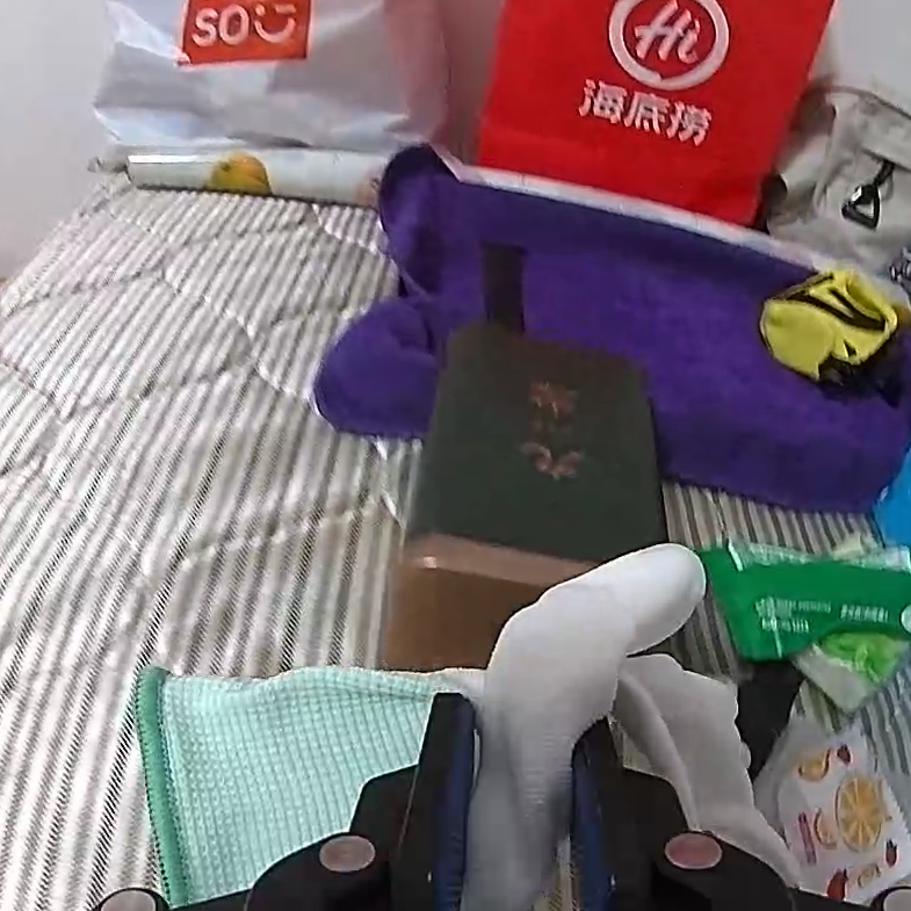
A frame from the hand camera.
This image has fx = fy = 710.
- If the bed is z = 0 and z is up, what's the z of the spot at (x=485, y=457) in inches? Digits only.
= 2.5
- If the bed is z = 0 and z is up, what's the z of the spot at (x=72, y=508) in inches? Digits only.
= 0.0
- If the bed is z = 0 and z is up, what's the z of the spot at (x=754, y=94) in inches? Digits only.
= 5.3
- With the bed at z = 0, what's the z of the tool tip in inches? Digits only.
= 3.6
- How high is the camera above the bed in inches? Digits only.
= 8.3
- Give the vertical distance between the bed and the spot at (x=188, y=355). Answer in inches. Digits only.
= 0.0
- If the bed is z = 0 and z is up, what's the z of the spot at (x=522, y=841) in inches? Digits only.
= 3.8
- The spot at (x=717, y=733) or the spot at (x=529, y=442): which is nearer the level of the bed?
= spot at (x=529, y=442)
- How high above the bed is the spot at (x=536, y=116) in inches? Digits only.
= 2.7
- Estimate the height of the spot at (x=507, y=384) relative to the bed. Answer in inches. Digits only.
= 2.5
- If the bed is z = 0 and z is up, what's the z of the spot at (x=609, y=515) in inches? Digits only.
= 2.5
